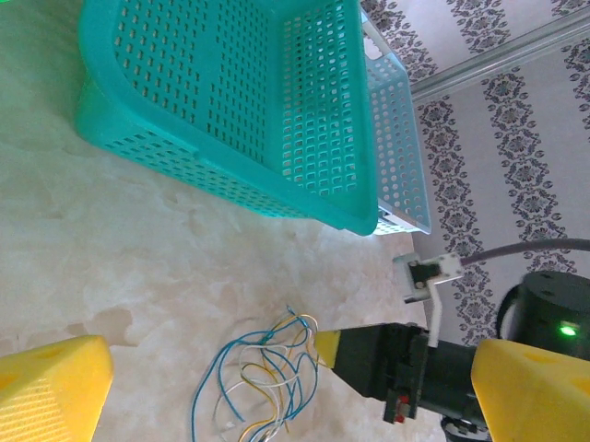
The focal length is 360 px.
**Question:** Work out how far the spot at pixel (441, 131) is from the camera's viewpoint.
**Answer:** ~77.8 cm

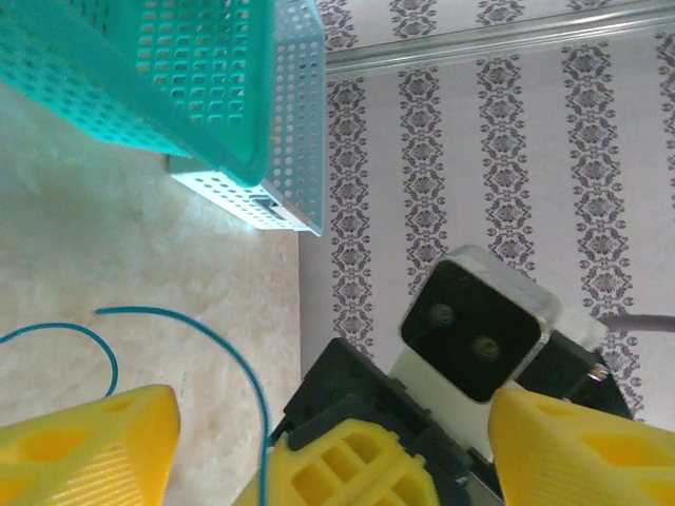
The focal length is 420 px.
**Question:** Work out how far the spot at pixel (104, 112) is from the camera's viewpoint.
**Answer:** ~21.3 cm

